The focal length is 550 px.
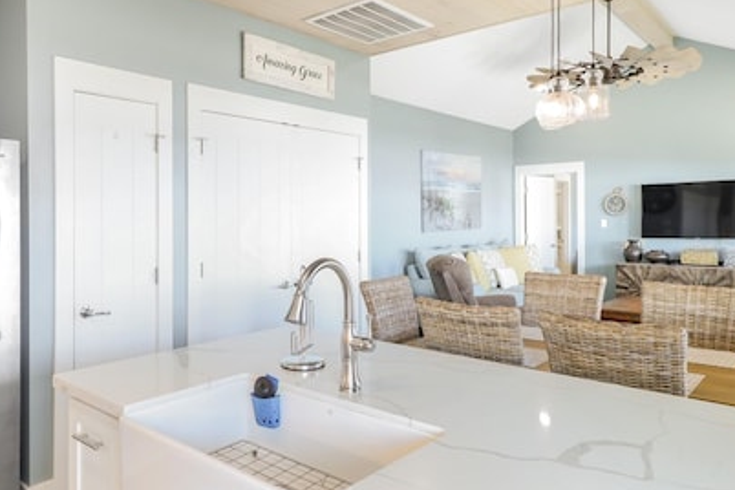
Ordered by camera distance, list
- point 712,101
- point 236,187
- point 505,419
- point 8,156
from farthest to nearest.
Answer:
point 712,101, point 236,187, point 8,156, point 505,419

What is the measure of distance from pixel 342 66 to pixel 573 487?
3.68 m

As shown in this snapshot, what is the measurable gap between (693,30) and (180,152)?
21.2ft

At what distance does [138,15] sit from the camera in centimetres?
287

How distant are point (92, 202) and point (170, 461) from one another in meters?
1.90

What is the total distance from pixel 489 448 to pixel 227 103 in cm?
275

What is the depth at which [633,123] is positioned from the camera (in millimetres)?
7706

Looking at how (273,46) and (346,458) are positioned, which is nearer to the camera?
(346,458)

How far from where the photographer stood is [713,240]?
23.6 feet

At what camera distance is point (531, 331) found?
3.15 metres

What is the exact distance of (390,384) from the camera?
1.60 meters

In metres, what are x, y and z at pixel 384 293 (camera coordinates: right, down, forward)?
(0.09, 0.28, 3.19)

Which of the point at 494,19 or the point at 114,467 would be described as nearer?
the point at 114,467

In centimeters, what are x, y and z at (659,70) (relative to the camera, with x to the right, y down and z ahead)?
(191, -116, 383)

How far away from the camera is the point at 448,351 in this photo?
235 cm

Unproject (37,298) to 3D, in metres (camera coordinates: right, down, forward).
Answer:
(-1.56, 0.25, 2.49)

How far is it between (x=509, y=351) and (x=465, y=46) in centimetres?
437

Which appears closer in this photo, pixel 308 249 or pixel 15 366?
pixel 15 366

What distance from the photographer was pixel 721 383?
2191 millimetres

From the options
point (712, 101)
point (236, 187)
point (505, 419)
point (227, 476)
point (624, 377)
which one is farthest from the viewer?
point (712, 101)

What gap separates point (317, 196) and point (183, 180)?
1.12m

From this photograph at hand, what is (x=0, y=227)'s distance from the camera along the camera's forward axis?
2.33m

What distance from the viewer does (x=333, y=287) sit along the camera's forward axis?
425 cm
